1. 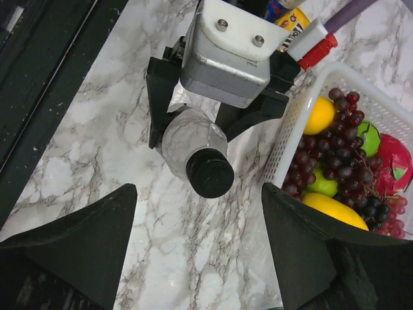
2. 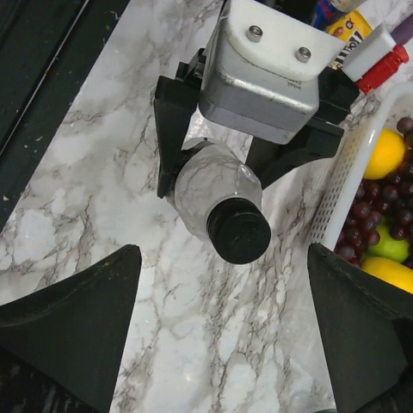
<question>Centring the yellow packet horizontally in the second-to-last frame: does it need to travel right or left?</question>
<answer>left</answer>
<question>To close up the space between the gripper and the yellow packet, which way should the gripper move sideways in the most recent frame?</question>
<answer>right</answer>
